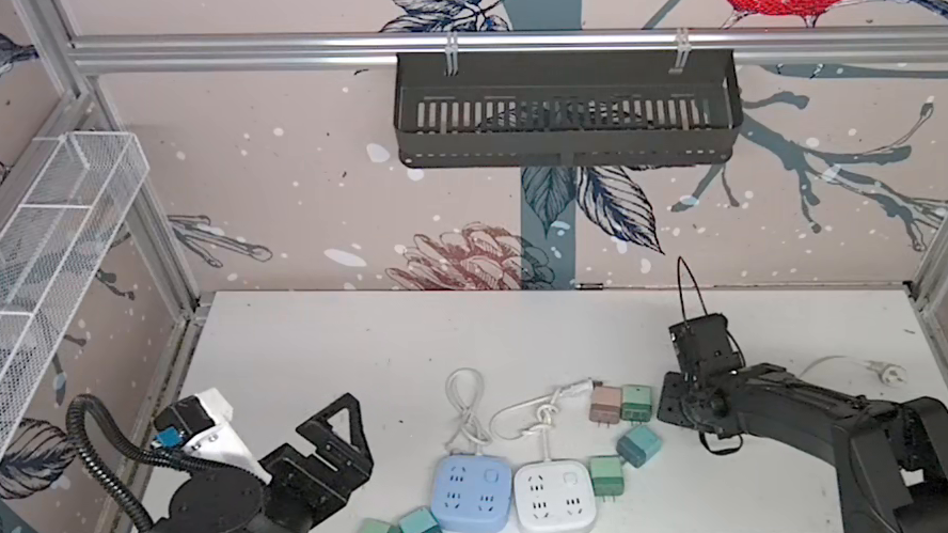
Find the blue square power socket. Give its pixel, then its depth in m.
(472, 494), 0.970 m
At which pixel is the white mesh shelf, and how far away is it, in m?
(12, 299), 0.804 m
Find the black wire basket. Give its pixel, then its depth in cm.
(449, 110), 95.4 cm
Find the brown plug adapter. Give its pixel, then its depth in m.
(606, 402), 1.077 m
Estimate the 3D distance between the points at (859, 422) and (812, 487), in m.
0.424
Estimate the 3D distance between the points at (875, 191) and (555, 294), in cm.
50.3
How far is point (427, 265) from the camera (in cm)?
124.2
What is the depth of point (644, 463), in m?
1.025
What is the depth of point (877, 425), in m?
0.608
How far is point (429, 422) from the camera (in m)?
1.082
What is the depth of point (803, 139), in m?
1.083
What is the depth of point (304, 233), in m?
1.188
